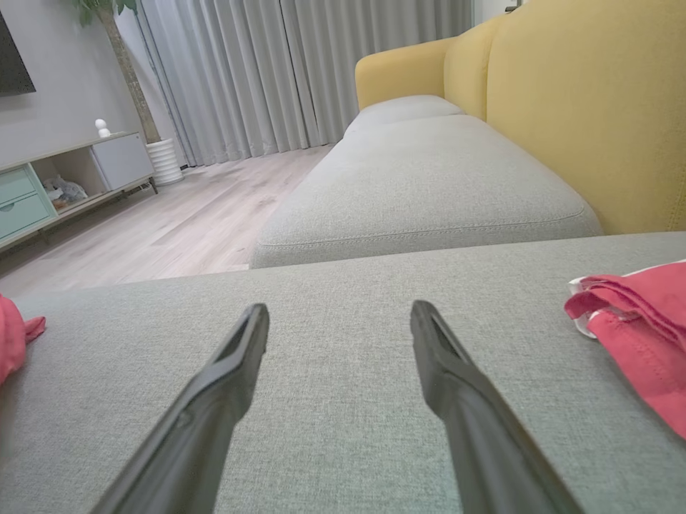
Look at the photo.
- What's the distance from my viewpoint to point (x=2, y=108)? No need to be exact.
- ~7 ft
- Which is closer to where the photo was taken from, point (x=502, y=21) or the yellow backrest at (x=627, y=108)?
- The yellow backrest at (x=627, y=108)
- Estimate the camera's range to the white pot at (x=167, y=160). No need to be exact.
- ~10 ft
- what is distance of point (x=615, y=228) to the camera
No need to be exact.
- ~2 ft
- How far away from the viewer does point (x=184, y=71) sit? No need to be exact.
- ~11 ft
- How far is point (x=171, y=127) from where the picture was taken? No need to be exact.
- ~12 ft
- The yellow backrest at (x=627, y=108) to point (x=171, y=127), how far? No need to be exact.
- ~13 ft
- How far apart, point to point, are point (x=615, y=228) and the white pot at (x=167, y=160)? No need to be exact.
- ~11 ft
